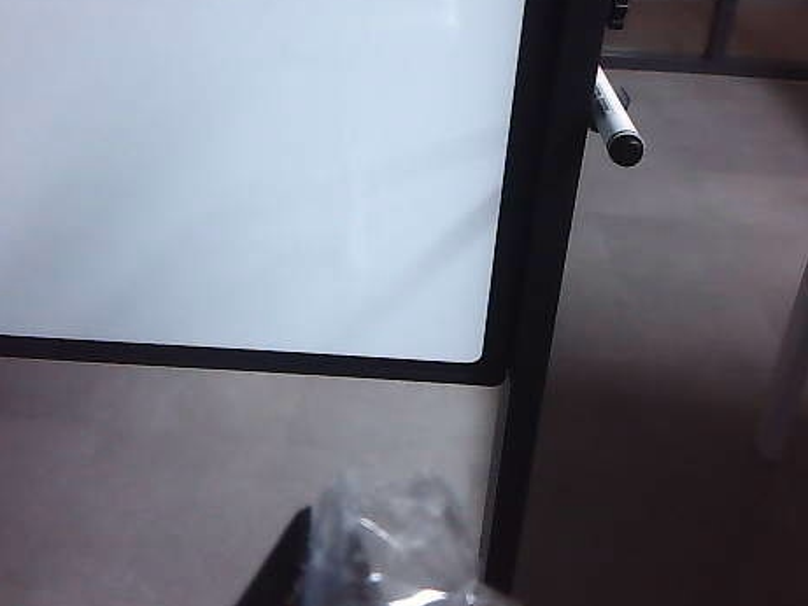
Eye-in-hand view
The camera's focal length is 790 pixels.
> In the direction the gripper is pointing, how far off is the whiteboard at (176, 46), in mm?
320 mm
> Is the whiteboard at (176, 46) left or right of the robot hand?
left
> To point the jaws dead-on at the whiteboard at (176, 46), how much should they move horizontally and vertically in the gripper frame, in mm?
110 mm left, 58 mm down
